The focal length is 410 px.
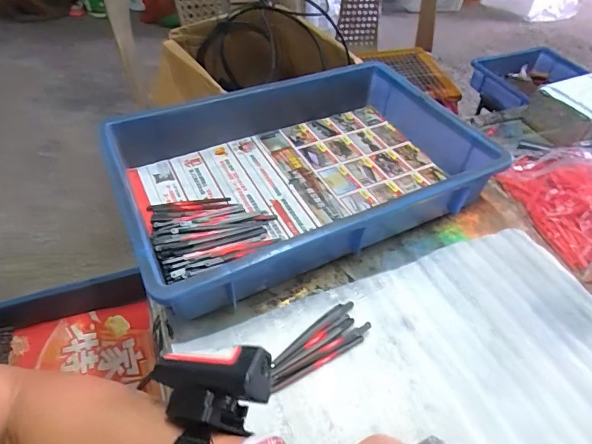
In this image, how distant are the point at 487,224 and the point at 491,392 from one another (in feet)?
0.73

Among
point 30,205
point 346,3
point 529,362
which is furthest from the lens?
point 30,205

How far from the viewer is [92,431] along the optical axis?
23.7cm

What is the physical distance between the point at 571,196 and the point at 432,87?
619 millimetres

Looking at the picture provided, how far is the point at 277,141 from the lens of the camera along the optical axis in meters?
0.62

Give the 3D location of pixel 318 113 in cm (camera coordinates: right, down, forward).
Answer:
(3.6, -17.4, 65.2)

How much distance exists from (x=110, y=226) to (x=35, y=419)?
107.4cm

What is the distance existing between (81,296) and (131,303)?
8.3 cm

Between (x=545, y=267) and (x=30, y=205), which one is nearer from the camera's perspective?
(x=545, y=267)

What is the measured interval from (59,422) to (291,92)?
49.8 centimetres

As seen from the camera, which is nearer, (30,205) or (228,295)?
(228,295)

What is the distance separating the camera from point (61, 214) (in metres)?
1.32

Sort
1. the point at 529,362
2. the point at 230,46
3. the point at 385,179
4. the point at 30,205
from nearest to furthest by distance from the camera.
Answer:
1. the point at 529,362
2. the point at 385,179
3. the point at 230,46
4. the point at 30,205

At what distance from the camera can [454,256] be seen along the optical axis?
0.47m

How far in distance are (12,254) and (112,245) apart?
296 millimetres

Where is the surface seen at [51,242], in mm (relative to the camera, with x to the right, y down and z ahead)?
(-725, 62, 1213)

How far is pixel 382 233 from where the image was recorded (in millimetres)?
478

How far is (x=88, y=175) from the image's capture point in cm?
150.1

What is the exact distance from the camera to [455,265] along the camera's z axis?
1.508ft

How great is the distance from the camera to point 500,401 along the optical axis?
0.36m

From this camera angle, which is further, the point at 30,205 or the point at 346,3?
the point at 30,205

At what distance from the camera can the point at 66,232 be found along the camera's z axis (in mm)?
1250

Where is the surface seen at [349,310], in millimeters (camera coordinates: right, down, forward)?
(55, 91, 420)
